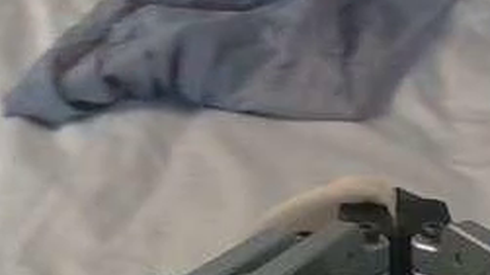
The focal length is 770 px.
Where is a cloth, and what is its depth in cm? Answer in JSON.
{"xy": [301, 36], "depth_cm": 89.2}
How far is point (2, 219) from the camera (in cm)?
61.0
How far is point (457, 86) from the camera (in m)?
0.915
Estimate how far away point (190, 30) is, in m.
0.825
